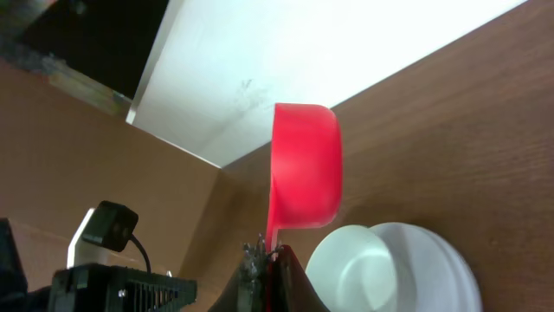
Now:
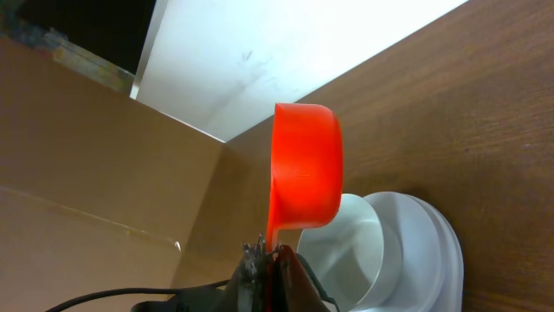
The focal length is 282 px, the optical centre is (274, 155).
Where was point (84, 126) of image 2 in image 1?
[77, 150]
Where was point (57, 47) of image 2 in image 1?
[54, 71]
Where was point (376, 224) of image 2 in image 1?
[384, 255]
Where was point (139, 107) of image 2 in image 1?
[135, 131]
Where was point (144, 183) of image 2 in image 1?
[136, 209]
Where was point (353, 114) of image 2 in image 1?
[353, 142]
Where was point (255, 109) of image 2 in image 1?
[253, 135]
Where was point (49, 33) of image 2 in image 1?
[47, 57]
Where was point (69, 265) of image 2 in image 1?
hidden
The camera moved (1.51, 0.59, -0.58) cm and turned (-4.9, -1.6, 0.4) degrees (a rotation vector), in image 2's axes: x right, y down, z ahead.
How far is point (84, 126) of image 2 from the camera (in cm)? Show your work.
Match in image 1: (77, 150)
Lens distortion: small
Corrected for the turn = (77, 150) rotated by (4.9, 1.6, -0.4) degrees = (87, 127)
Shift in x = 87 - 84 = 3 px, too small to triangulate
Depth ≈ 88.7 cm
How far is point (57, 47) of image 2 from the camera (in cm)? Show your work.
Match in image 1: (54, 71)
Lens distortion: small
Corrected for the turn = (54, 71) rotated by (4.9, 1.6, -0.4) degrees = (60, 48)
Shift in x = 60 - 57 = 3 px, too small to triangulate
Depth ≈ 92.8 cm
